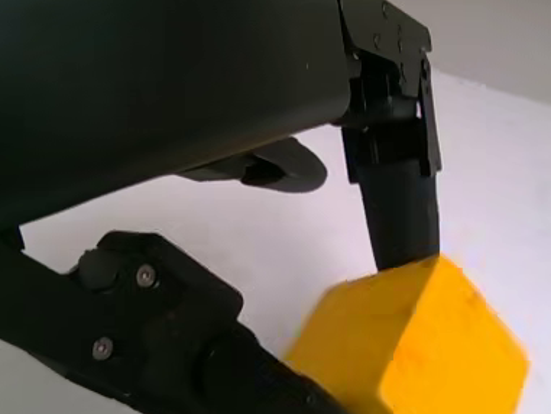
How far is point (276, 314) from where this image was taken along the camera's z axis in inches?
9.96

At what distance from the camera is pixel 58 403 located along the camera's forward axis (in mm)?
194

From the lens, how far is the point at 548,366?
24.0 centimetres

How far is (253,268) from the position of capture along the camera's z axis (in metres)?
0.272

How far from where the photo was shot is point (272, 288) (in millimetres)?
264

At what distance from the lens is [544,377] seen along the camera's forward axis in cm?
23.5

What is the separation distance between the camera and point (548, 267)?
0.969 feet

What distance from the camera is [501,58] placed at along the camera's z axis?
43.6 cm
